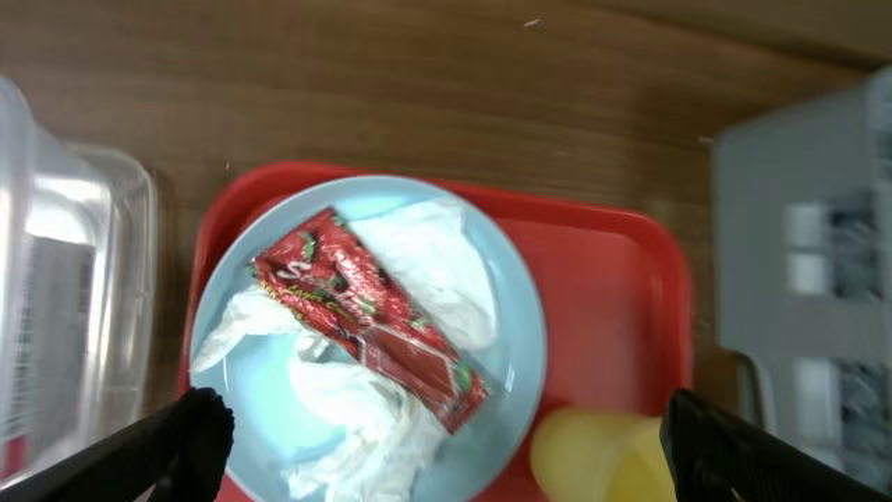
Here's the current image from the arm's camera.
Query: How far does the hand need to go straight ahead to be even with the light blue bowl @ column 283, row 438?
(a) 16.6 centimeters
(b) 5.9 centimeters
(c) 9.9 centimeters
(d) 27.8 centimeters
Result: c
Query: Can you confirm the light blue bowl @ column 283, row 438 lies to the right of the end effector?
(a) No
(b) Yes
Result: a
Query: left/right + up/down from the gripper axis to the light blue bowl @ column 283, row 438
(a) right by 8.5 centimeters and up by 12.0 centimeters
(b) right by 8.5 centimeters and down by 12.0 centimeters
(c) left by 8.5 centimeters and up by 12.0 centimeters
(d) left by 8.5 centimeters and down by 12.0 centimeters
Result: d
